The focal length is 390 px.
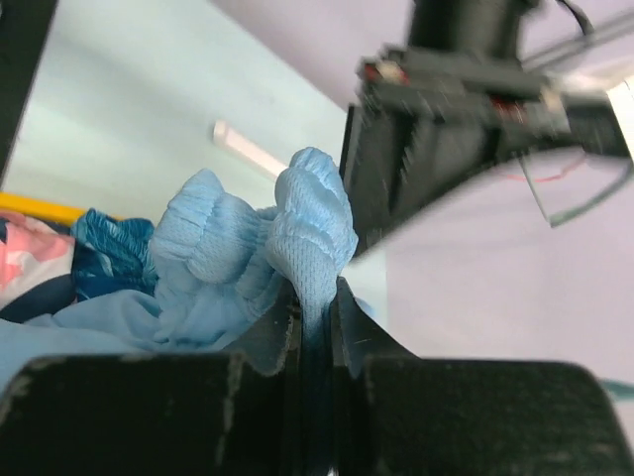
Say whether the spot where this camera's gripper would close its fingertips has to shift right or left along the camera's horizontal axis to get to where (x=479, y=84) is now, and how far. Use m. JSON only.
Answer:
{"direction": "right", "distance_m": 0.074}

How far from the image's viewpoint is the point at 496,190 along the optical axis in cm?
78.0

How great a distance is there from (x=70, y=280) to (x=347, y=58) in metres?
0.678

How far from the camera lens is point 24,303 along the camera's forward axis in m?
0.290

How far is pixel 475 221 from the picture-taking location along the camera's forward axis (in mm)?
791

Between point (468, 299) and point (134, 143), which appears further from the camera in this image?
point (468, 299)

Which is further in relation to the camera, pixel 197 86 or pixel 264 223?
pixel 197 86

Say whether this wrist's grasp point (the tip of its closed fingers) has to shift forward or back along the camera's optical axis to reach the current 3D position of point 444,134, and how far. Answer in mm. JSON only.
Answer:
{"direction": "forward", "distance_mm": 20}

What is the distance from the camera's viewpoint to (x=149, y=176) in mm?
479

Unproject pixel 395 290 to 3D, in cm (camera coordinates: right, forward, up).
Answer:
(16.6, 86.8, -11.1)

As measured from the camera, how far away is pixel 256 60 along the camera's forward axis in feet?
2.230

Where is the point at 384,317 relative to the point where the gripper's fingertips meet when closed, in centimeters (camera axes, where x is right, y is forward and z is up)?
(14.0, 70.0, -15.3)

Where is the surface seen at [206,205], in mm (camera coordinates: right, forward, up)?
(-46, 154, 14)

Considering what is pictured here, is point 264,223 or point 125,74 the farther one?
point 125,74

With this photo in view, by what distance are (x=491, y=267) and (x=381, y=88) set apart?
0.676m

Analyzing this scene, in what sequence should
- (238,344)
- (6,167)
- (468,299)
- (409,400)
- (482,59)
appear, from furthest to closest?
(468,299)
(6,167)
(482,59)
(238,344)
(409,400)

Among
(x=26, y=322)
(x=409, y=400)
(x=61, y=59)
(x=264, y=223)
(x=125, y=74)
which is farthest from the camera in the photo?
(x=125, y=74)

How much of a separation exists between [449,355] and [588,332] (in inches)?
9.43

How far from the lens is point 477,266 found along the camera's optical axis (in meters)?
0.764

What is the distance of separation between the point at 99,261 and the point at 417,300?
0.637 meters

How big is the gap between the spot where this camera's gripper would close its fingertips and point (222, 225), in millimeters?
43

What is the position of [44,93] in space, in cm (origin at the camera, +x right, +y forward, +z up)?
(-29.3, 40.5, 15.5)

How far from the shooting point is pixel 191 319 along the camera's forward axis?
0.163 metres

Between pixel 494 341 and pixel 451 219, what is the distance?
0.262m

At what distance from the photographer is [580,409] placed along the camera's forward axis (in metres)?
0.032

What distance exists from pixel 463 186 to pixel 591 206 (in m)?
0.633

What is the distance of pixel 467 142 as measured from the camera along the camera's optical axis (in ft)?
0.562
